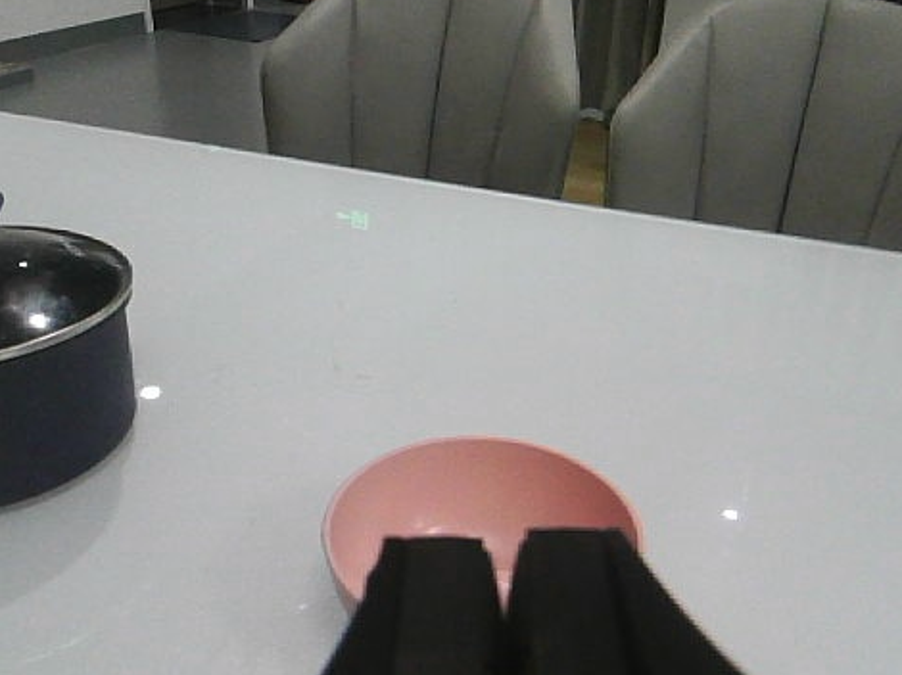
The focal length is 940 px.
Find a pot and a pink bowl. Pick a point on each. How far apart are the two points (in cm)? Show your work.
Pot: pixel (2, 367), depth ≈ 44.3 cm
Pink bowl: pixel (490, 491), depth ≈ 46.3 cm
Gap in the image plane ≈ 23.5 cm
Depth gap = 46.3 - 44.3 = 2.0 cm
Distance = √(gap in the image plane² + depth gap²) = √(23.5² + 2.0²) = 23.6 cm
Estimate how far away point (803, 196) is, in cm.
128.7
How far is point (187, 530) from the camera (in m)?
0.477
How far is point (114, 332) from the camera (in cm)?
48.9
